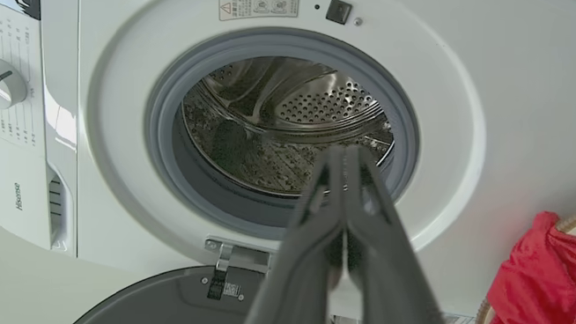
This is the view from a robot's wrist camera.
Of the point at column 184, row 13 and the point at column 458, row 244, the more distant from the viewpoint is the point at column 458, row 244.
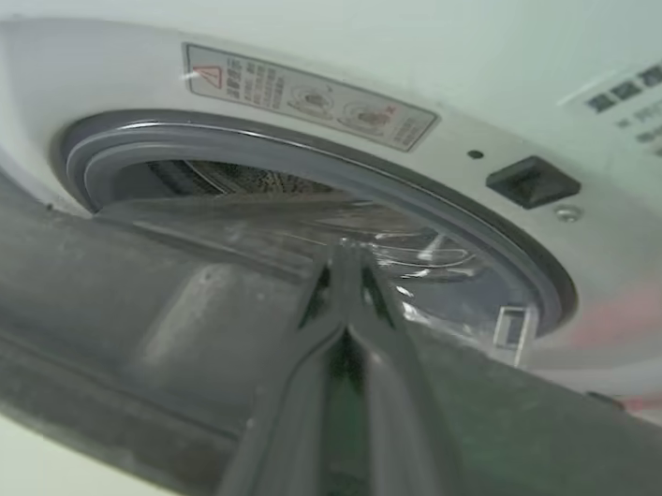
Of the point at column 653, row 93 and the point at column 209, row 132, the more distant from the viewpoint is the point at column 209, row 132.
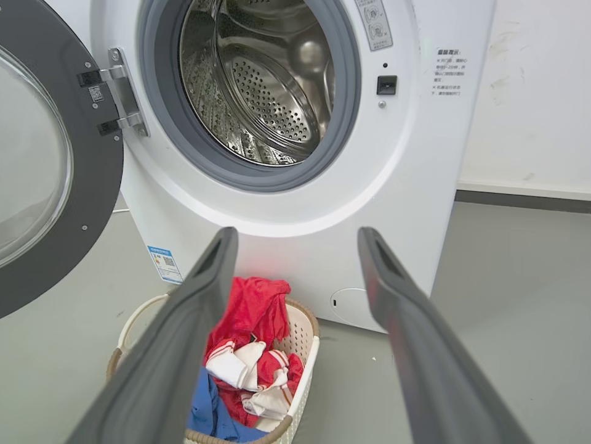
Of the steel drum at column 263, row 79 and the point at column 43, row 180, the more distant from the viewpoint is the steel drum at column 263, row 79.
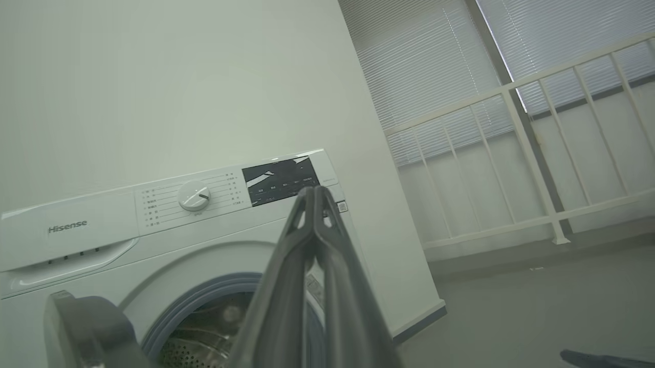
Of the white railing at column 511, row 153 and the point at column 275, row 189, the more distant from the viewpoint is the white railing at column 511, row 153.
